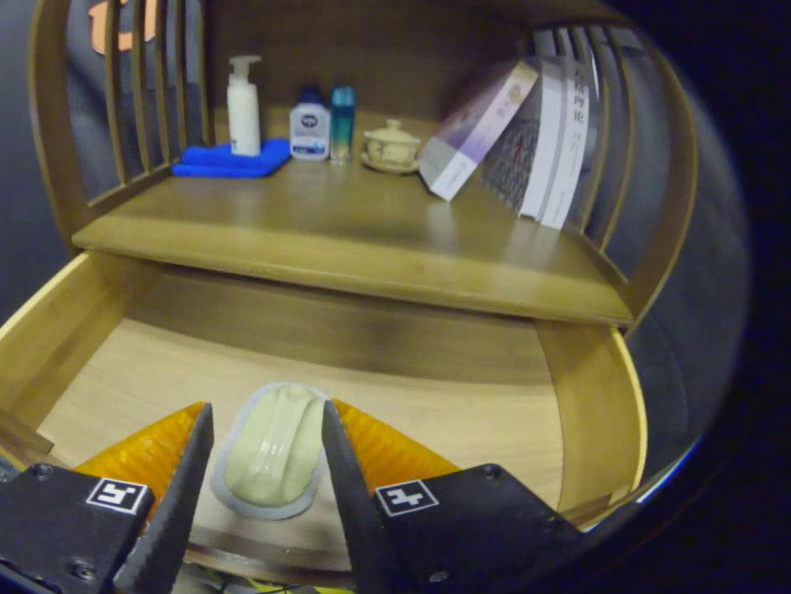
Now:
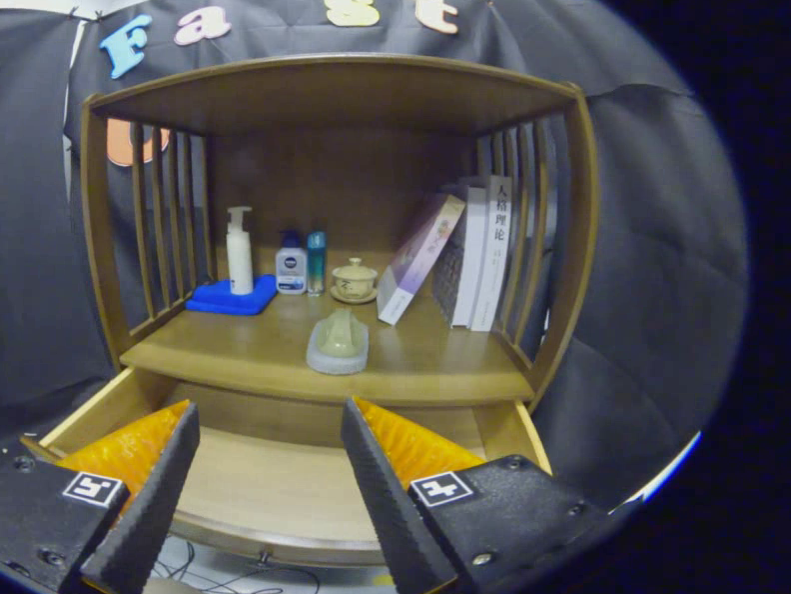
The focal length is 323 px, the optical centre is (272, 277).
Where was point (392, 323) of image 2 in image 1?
[446, 197]
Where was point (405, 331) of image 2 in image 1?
[461, 210]
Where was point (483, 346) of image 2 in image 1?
[553, 246]
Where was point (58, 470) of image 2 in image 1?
on the gripper
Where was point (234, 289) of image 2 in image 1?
[235, 150]
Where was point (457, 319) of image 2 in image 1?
[527, 207]
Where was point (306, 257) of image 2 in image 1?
[329, 117]
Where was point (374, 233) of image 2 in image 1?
[415, 98]
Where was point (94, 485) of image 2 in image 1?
on the gripper
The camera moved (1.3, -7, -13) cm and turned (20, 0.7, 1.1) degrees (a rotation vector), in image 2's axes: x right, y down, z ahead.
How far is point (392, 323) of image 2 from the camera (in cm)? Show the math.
Match in image 1: (446, 197)
Lens distortion: too large to triangulate
Estimated depth ≈ 47.8 cm
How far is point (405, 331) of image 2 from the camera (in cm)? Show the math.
Match in image 1: (461, 210)
Lens distortion: too large to triangulate
Estimated depth ≈ 45.2 cm
